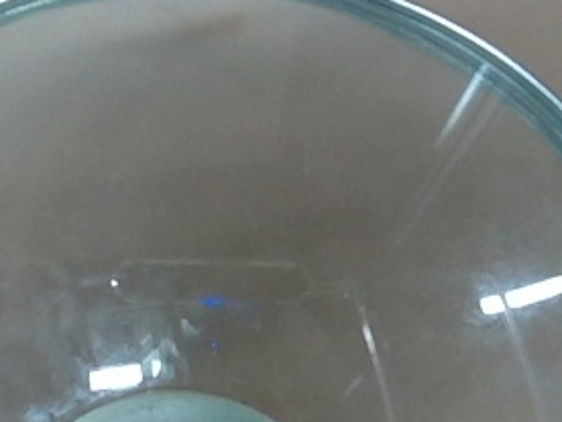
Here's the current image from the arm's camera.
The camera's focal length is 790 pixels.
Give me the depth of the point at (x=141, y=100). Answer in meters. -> Its depth is about 0.210m.
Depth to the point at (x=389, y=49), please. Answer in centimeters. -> Around 18.7cm.
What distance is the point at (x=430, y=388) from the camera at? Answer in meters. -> Roughly 0.307m.
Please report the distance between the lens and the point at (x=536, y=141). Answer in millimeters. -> That's 191mm.
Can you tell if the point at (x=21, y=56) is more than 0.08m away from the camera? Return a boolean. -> True
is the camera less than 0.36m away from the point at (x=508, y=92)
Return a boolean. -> True
